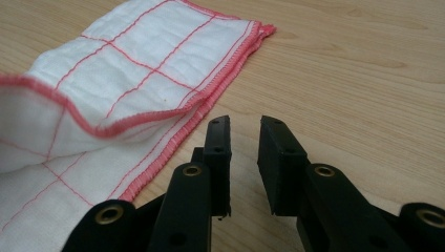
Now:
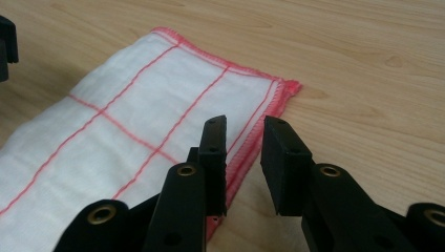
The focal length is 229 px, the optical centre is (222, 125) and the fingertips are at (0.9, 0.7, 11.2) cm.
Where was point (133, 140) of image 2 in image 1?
[136, 64]
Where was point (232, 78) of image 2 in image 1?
[218, 22]
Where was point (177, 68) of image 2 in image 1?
[172, 14]
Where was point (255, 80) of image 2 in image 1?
[236, 22]
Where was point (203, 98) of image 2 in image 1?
[193, 34]
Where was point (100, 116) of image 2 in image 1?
[108, 45]
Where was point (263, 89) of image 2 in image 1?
[242, 27]
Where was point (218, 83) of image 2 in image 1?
[206, 25]
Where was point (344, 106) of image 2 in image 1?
[310, 43]
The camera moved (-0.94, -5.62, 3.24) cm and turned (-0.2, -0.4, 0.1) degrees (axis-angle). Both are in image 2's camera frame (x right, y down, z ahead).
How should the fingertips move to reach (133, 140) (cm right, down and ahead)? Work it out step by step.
Same point in image 1: (136, 64)
Lens distortion: small
With the camera's turn undone = (136, 64) rotated by (0.2, 0.4, -0.1) degrees = (138, 63)
Shift in y = 63 − 140 = -77 px
Pixels from centre = 63 − 125 = -62 px
Depth = (focal length × move down − pixels from centre × move ahead) ÷ shift = (229 × (-5.62) − (-62) × 3.24) ÷ (-77) = (-1286.98 − (-200.88)) ÷ (-77) = -1086.1 ÷ (-77) = 14.1 cm
Right of the camera = (x − centre x) × depth ÷ focal length = (133 − 222) × 14.1 ÷ 229 = -5.5 cm
Down from the camera = (y − centre y) × depth ÷ focal length = (140 − 125) × 14.1 ÷ 229 = 0.9 cm
From the fingertips = (right, down, depth) − fingertips = (-5.5, 0.9, 14.1) − (0.9, 0.7, 11.2) = (-6.4, 0.2, 2.9) cm
Would closing now pinch that exact spot? no
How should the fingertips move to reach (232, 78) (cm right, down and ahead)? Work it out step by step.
Same point in image 1: (218, 22)
Lens distortion: small
With the camera's turn undone = (218, 22) rotated by (0.2, 0.4, -0.1) degrees = (219, 21)
Shift in y = 21 − 78 = -57 px
Pixels from centre = 21 − 125 = -104 px
Depth = (focal length × move down − pixels from centre × move ahead) ÷ shift = (229 × (-5.62) − (-104) × 3.24) ÷ (-57) = (-1286.98 − (-336.96)) ÷ (-57) = -950.02 ÷ (-57) = 16.7 cm
Right of the camera = (x − centre x) × depth ÷ focal length = (232 − 222) × 16.7 ÷ 229 = 0.7 cm
Down from the camera = (y − centre y) × depth ÷ focal length = (78 − 125) × 16.7 ÷ 229 = -3.4 cm
From the fingertips = (right, down, depth) − fingertips = (0.7, -3.4, 16.7) − (0.9, 0.7, 11.2) = (-0.2, -4.1, 5.5) cm
Would closing now pinch that exact spot? no
